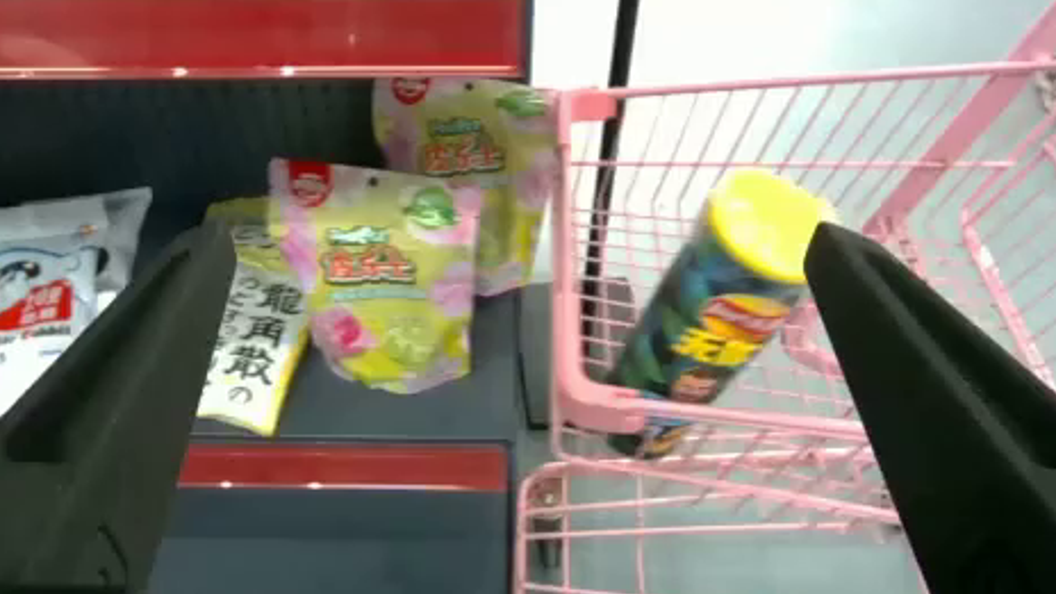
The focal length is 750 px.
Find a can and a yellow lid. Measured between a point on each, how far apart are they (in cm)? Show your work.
Can: pixel (731, 285), depth ≈ 38.8 cm
Yellow lid: pixel (768, 212), depth ≈ 38.1 cm
Gap across the image ≈ 4.1 cm
Depth gap = 38.8 − 38.1 = 0.7 cm
Distance = √(gap across the image² + depth gap²) = √(4.1² + 0.7²) = 4.2 cm
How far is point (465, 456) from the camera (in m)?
0.639
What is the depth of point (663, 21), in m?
2.195
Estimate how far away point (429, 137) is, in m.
0.680
